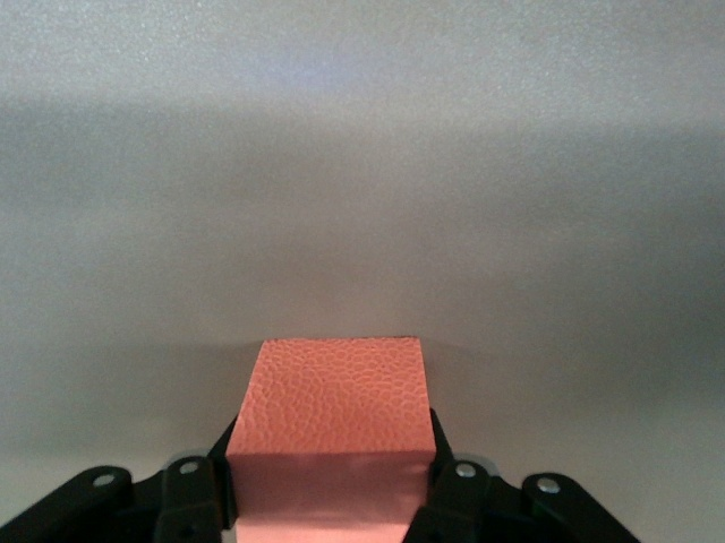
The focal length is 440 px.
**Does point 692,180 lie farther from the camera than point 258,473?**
Yes

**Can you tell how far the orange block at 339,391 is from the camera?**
0.14 m

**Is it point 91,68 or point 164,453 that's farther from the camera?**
Point 164,453

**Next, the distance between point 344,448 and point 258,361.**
0.05 m

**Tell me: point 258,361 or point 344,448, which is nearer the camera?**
Point 344,448

